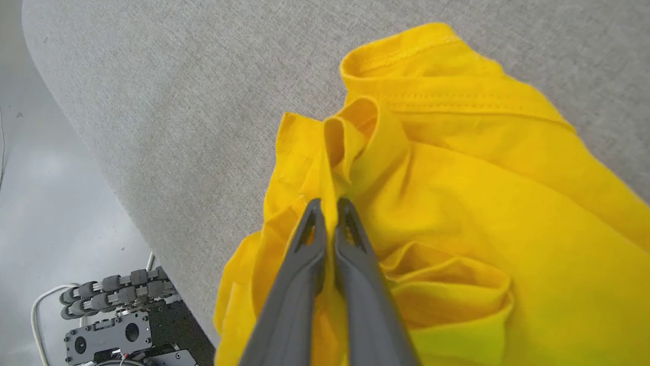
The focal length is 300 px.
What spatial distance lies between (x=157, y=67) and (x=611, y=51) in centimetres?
22.9

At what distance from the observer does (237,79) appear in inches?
6.27

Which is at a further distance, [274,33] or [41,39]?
[41,39]

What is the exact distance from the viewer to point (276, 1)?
0.150m

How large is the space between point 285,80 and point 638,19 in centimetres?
14.7

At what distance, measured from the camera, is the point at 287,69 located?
14.8 cm

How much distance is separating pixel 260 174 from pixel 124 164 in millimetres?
104

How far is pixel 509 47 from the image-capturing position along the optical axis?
11.2 cm

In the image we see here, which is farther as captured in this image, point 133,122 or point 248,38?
point 133,122

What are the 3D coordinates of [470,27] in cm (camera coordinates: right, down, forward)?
(6.0, -6.4, 11.7)

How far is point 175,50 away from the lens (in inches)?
7.00

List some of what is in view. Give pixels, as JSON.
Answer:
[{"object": "garment", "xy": [488, 207]}]

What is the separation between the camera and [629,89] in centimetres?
9.8

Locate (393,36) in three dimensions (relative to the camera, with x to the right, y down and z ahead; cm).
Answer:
(3.0, -6.5, 12.7)

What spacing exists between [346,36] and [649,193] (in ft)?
0.428

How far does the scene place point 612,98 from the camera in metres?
0.100

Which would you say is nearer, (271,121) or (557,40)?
(557,40)

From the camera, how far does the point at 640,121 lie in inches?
3.80
